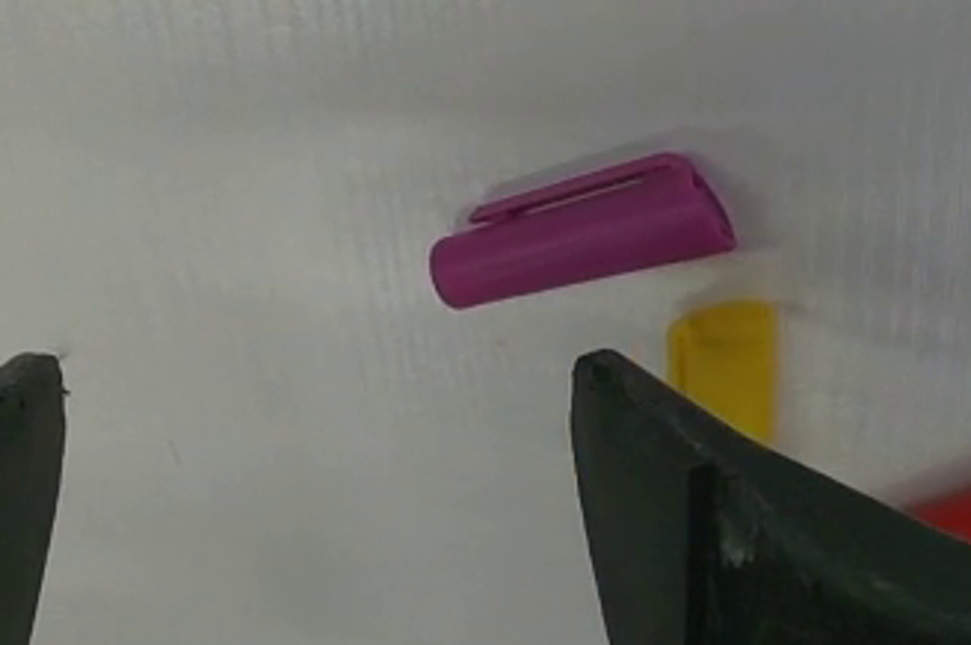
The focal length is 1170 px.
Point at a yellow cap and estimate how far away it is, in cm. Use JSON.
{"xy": [723, 347], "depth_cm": 15.9}
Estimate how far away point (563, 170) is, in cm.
16.3
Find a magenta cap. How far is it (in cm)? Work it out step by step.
Pixel: (643, 214)
Edge pixels: (431, 258), (718, 198)
Span in the image = sqrt((718 - 431)**2 + (258 - 198)**2) = 293 px
Actual span ~ 4.1 cm
Distance from the camera = focal length * actual span / span in the image = 1170 * 4.1 / 293 = 16.4 cm
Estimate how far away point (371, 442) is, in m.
0.196
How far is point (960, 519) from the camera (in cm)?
15.5
